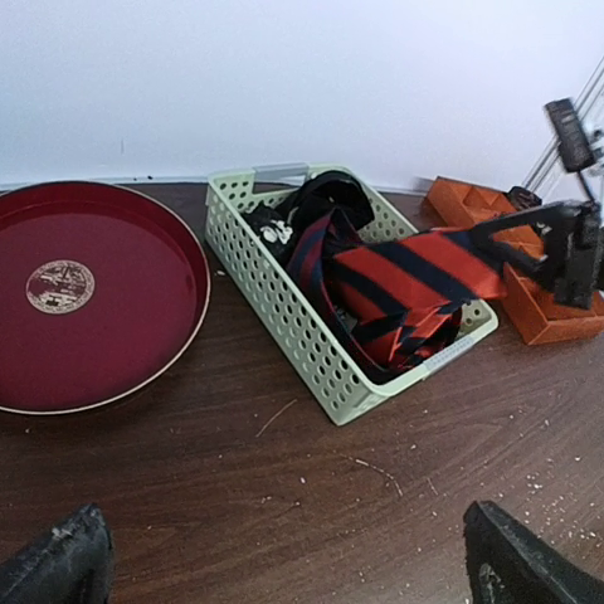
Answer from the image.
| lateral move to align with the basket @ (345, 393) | Right: 0.047 meters |
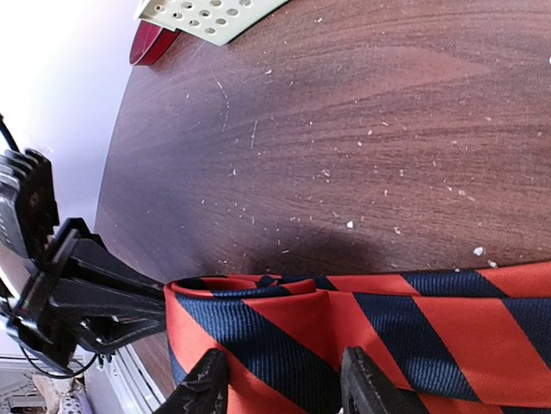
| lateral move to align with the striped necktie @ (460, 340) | Right: 0.057 meters |
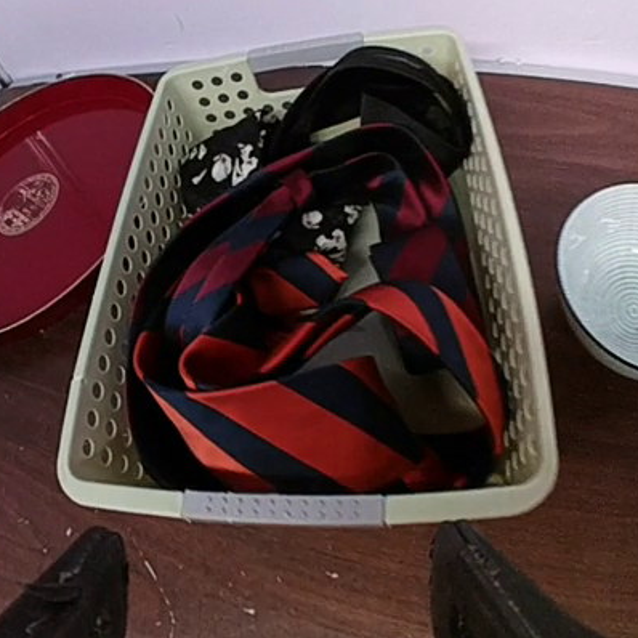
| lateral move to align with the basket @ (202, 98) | Left: 0.050 meters |
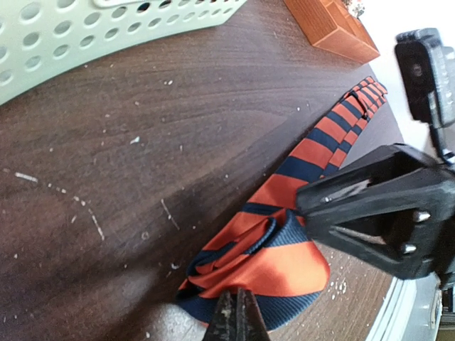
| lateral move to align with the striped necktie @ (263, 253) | Right: 0.010 meters |
